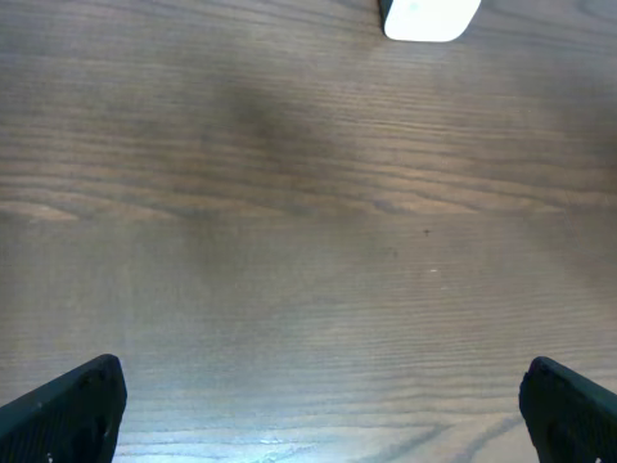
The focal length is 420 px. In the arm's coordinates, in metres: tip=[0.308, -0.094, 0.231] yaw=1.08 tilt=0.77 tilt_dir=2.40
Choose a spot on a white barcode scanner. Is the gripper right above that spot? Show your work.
White barcode scanner: at (447, 21)
Going straight down, the gripper lands at: (246, 361)
Offset right in the image ≈ 0.176 m
Offset up in the image ≈ 0.321 m
Image right, in the arm's axes = (cos(yaw), sin(yaw)) = (cos(1.08), sin(1.08)) = (0.471, 0.882)
Image up, in the arm's axes = (-sin(yaw), cos(yaw)) = (-0.882, 0.471)
Move = offset right · image right + offset up · image up = 0.176 · (0.471, 0.882) + 0.321 · (-0.882, 0.471) = (-0.200, 0.306) m
New position = tip + move = (0.308, -0.094) + (-0.200, 0.306) = (0.108, 0.212) m
Distance to move = √((-0.200)² + 0.306²) = 0.366 m
Lined up (within 0.02 m)? 0.366 ≥ 0.02, so no
